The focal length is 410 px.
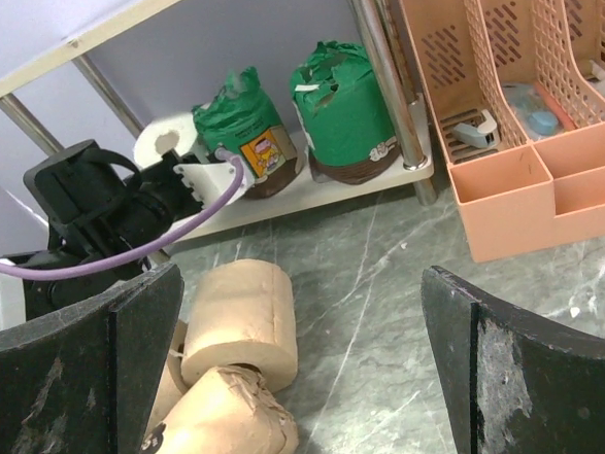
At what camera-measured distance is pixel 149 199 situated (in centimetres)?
43.3

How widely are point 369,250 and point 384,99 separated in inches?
7.38

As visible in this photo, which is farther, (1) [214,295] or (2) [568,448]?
(1) [214,295]

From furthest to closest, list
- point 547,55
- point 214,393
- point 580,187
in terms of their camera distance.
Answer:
point 547,55, point 580,187, point 214,393

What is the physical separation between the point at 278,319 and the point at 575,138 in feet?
1.119

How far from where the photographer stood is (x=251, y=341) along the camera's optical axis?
1.226 feet

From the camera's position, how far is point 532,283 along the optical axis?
15.27 inches

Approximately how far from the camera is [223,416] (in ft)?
1.044

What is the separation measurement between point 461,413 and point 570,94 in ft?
1.677

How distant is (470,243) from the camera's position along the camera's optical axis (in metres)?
0.415

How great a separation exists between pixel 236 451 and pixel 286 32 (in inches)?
22.19

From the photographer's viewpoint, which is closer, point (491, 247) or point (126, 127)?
point (491, 247)

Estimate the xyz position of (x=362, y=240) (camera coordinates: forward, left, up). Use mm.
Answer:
(538, -80, -18)

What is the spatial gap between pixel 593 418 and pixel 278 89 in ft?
2.238

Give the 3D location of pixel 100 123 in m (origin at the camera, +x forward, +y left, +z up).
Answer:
(0.752, 0.372, 0.192)

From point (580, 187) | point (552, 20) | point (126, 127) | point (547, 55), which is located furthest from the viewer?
point (126, 127)

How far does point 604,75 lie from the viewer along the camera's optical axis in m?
0.529

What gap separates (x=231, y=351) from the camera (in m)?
0.379

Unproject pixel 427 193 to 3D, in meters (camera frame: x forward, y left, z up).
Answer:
(0.519, -0.161, 0.044)

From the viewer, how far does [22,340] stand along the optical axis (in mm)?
80

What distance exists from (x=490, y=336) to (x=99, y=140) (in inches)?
32.75

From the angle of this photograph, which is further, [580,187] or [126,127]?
[126,127]

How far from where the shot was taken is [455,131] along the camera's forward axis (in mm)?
578
